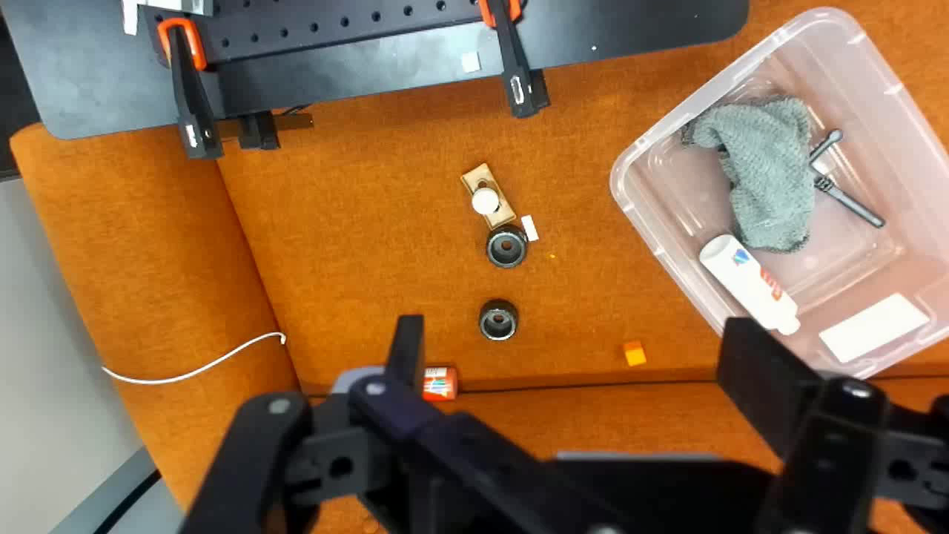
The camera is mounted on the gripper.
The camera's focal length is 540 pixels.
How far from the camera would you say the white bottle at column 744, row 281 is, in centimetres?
About 71.7cm.
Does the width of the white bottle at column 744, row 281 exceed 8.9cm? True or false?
False.
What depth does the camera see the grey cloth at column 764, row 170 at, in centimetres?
About 65.5cm.
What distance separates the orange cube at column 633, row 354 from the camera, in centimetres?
About 83.0cm.
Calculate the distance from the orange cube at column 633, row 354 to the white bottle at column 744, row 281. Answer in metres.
About 0.197m.
